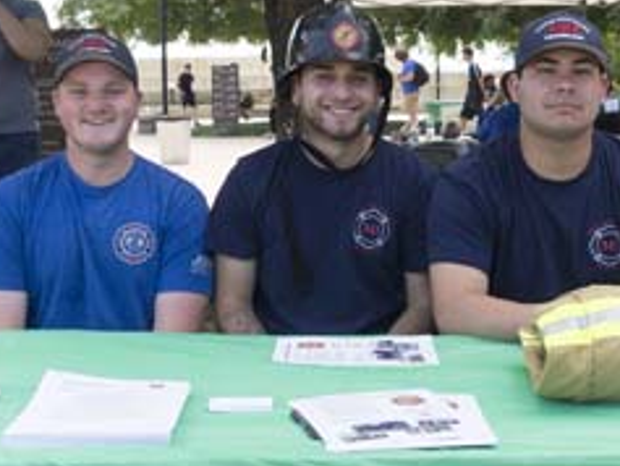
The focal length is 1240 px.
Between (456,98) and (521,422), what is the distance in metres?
40.0

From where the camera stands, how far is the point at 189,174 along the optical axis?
16.9 meters

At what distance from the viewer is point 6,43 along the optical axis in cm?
611

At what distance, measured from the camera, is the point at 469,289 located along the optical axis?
288 centimetres

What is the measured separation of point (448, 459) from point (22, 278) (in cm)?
155

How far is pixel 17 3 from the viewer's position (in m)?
6.10

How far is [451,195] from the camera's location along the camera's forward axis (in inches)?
116

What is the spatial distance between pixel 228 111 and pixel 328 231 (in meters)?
23.9

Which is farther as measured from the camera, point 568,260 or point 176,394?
point 568,260

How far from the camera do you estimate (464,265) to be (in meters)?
2.90

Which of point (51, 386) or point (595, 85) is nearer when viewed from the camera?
point (51, 386)

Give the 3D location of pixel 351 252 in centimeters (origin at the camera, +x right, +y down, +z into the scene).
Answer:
(11, 5, 313)

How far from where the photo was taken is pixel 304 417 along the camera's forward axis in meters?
2.11

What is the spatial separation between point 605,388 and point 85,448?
0.91 metres

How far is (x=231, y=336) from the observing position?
2.92m

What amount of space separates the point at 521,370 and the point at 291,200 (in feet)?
2.92

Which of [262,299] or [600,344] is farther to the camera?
[262,299]

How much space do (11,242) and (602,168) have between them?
1.48 metres

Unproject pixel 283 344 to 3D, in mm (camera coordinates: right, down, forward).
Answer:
(-59, 248, 2757)

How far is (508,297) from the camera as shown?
117 inches

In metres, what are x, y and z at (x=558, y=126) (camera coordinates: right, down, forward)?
(0.58, -0.25, 2.89)
